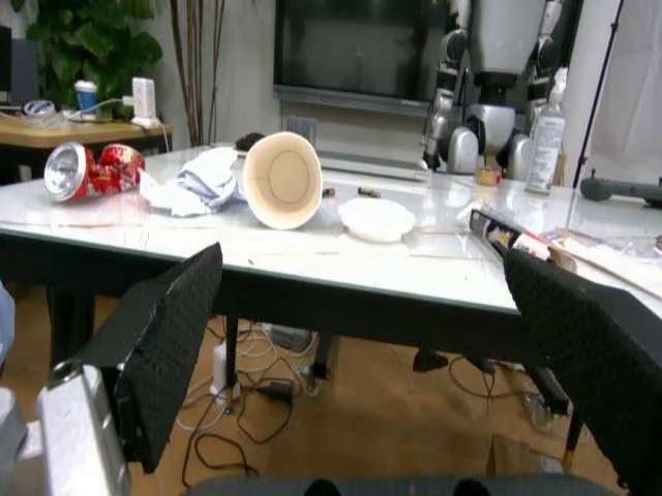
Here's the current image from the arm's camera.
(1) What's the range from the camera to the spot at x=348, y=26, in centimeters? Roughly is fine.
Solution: It's 234 centimeters away.
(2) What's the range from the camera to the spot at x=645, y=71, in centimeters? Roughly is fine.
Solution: It's 169 centimeters away.
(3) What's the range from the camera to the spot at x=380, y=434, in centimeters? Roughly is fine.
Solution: It's 128 centimeters away.
